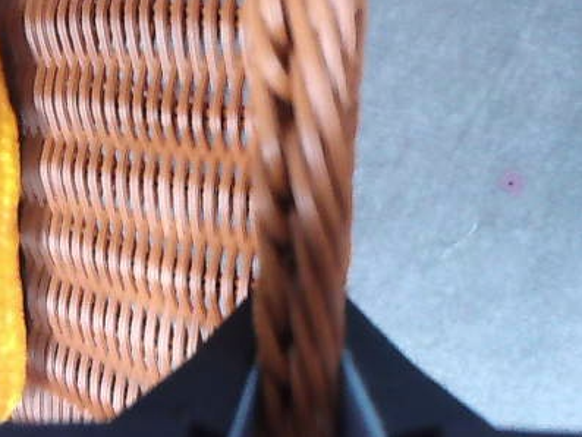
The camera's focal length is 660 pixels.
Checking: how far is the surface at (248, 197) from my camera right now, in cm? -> 16.5 cm.
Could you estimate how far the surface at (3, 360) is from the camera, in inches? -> 8.0 in.
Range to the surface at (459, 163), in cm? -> 31.6 cm.
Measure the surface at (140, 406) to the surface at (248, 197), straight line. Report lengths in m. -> 0.085 m.
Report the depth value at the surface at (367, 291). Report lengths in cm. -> 33.3 cm.
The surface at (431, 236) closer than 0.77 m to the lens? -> Yep.
